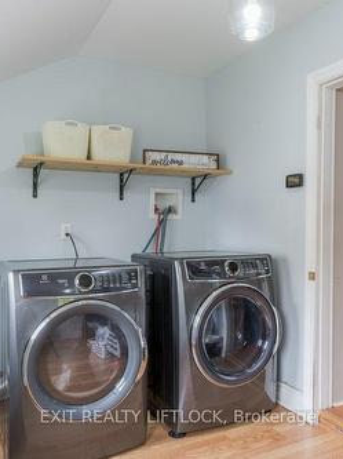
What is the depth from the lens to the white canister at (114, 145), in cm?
273.0
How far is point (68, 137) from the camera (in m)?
2.646
